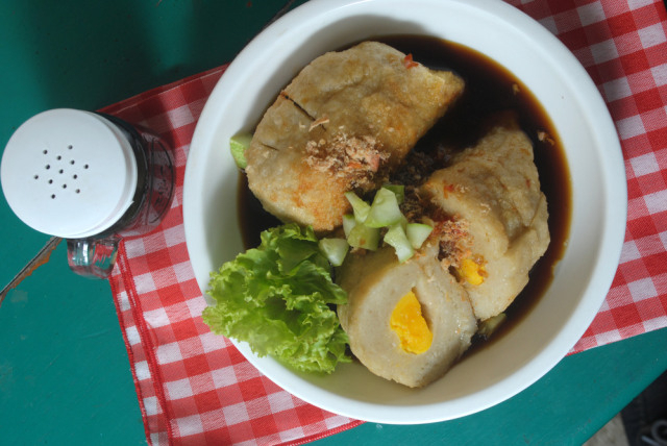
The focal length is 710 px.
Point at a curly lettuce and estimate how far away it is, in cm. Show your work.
Pixel: (281, 301)
Endpoints: (241, 253), (335, 367)
Apparent span = √((335 - 241)² + (367 - 253)²) = 148 px
True span ≈ 6.0 cm
Depth = focal length · true span / apparent span = 710 · 6.0 / 148 = 28.8 cm
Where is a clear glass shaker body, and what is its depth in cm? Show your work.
Pixel: (140, 208)
Endpoints: (92, 275), (163, 142)
Apparent span = √((163 - 92)² + (275 - 142)²) = 151 px
True span ≈ 7.2 cm
Depth = focal length · true span / apparent span = 710 · 7.2 / 151 = 33.9 cm
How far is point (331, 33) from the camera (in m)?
0.31
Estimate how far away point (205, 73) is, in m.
0.34
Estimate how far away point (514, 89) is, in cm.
32.8
